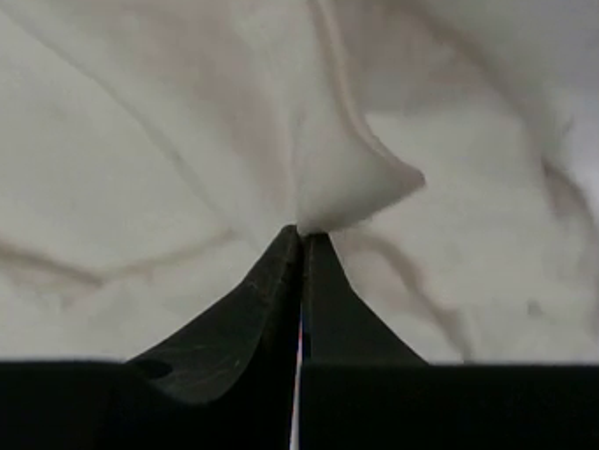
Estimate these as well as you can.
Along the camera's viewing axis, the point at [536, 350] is 32.1 centimeters out.
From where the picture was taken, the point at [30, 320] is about 37.7 centimeters away.
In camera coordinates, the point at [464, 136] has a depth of 27.4 centimeters.
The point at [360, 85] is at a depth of 26.6 centimeters.
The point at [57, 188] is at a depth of 32.8 centimeters.
